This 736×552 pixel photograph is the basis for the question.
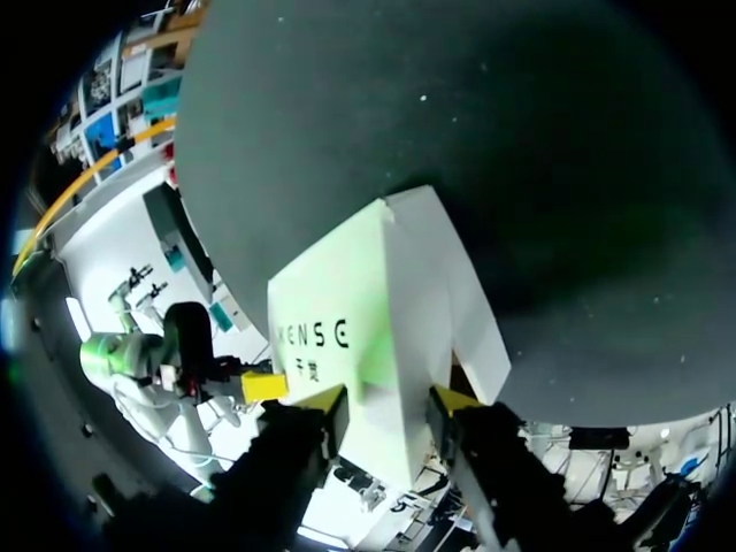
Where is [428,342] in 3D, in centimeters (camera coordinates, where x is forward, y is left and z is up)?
(10.8, -2.0, -2.2)

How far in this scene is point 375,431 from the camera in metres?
0.112

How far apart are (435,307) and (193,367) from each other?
255mm

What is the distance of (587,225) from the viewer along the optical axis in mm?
80

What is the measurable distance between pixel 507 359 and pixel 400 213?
0.413ft

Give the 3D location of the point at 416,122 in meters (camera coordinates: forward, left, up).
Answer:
(0.101, -0.017, 0.089)

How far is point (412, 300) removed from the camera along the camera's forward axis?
10.3 cm

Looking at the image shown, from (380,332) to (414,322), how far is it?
0.051 ft

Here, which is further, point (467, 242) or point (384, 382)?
point (467, 242)

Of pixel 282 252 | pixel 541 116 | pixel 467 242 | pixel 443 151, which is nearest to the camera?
pixel 541 116

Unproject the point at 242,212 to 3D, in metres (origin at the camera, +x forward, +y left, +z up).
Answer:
(0.279, 0.199, 0.115)

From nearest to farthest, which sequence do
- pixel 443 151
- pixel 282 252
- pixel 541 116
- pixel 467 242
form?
pixel 541 116
pixel 443 151
pixel 467 242
pixel 282 252

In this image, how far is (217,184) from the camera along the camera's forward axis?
0.285 metres

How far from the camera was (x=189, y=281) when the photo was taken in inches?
87.21

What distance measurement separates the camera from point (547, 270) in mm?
107

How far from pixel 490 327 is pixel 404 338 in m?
0.071

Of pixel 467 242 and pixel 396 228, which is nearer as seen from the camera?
pixel 396 228

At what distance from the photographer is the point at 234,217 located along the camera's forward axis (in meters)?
0.308

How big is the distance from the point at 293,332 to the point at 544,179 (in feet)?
0.620

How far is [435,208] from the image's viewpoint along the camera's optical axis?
0.114 metres

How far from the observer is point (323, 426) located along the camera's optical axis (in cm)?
7.2

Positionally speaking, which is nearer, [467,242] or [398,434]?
[398,434]

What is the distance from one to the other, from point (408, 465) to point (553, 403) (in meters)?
0.143
